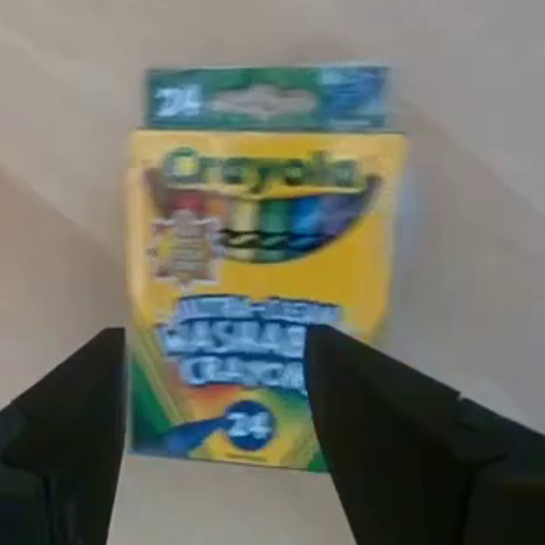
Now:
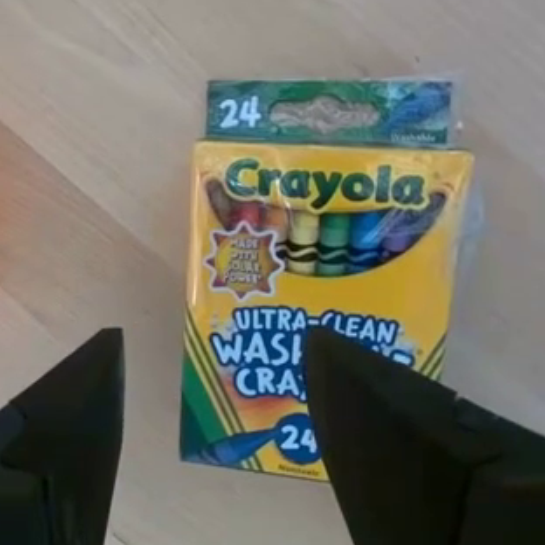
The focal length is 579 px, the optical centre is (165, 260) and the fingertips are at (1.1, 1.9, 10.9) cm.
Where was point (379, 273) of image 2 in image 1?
[319, 257]
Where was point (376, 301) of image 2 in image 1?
[316, 285]
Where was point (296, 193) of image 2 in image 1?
[235, 180]
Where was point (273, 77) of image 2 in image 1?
[212, 65]
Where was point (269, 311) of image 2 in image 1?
[214, 300]
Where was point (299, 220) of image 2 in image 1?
[238, 207]
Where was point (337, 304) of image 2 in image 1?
[279, 290]
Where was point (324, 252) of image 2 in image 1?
[264, 238]
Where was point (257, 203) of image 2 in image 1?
[197, 191]
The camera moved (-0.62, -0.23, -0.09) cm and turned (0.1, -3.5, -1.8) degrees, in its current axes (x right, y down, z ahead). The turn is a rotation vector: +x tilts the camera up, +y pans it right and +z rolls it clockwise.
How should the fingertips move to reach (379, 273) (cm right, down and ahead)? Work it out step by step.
In image 1: (319, 257)
Lens distortion: small, but there's too little parallax to triangulate reliably
Estimated depth: about 14.8 cm
Right of the camera = (x - centre x) * depth / focal length = (379 - 165) * 14.8 / 579 = 5.5 cm
Down from the camera = (y - centre y) * depth / focal length = (273 - 260) * 14.8 / 579 = 0.3 cm
Offset = (right, down, depth) - fingertips = (5.5, 0.3, 14.8) - (1.1, 1.9, 10.9) = (4.4, -1.6, 3.9) cm
If I closed now, would that point be between the fingertips? no
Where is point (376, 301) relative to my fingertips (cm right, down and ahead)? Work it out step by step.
In image 1: (316, 285)
Lens distortion: small, but there's too little parallax to triangulate reliably
Estimated depth: about 14.9 cm
Right of the camera = (x - centre x) * depth / focal length = (376 - 165) * 14.9 / 579 = 5.4 cm
Down from the camera = (y - centre y) * depth / focal length = (301 - 260) * 14.9 / 579 = 1.1 cm
Offset = (right, down, depth) - fingertips = (5.4, 1.1, 14.9) - (1.1, 1.9, 10.9) = (4.3, -0.8, 4.0) cm
If I closed now, would that point be between the fingertips? no
